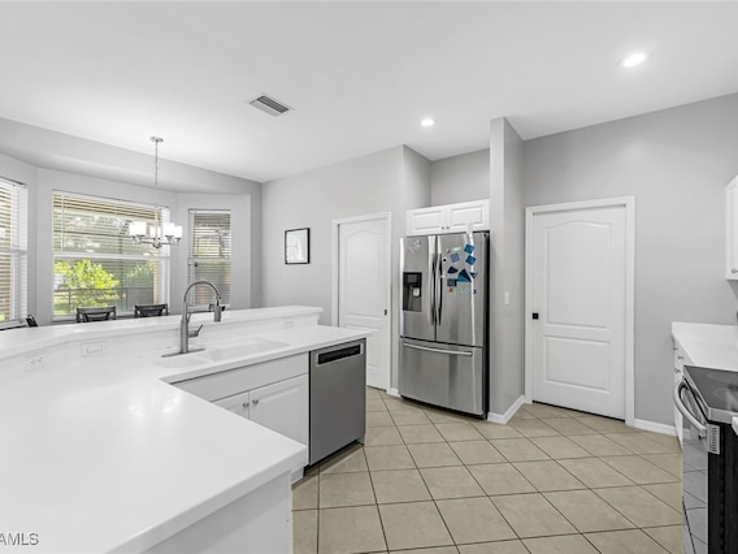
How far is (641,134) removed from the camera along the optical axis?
311 cm

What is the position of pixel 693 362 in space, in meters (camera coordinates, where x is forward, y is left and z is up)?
(1.95, -1.77, -0.46)

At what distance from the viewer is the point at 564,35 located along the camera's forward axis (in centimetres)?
213

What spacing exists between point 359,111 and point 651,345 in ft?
10.7

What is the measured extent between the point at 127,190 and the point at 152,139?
1363 mm

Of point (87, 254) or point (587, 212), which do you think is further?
point (87, 254)

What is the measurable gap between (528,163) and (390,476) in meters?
3.25

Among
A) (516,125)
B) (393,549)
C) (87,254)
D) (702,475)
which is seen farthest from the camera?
(87,254)

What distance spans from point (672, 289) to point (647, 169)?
1.05 m

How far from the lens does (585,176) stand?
3.38 m

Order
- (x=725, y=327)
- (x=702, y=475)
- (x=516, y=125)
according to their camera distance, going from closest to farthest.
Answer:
(x=702, y=475) → (x=725, y=327) → (x=516, y=125)

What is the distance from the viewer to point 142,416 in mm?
1116

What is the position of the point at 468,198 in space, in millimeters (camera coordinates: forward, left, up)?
(4124, -1153, 919)

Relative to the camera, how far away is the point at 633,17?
6.48 ft

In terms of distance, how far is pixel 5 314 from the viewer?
3643 millimetres

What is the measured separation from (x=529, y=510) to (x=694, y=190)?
280cm

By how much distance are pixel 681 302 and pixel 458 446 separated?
2.19m

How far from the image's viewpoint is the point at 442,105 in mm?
3037

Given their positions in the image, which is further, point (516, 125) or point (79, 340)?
point (516, 125)

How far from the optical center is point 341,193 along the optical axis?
14.8ft

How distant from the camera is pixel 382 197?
4092mm

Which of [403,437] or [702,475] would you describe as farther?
[403,437]

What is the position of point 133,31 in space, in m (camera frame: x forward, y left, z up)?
(2.08, 1.41, 1.47)
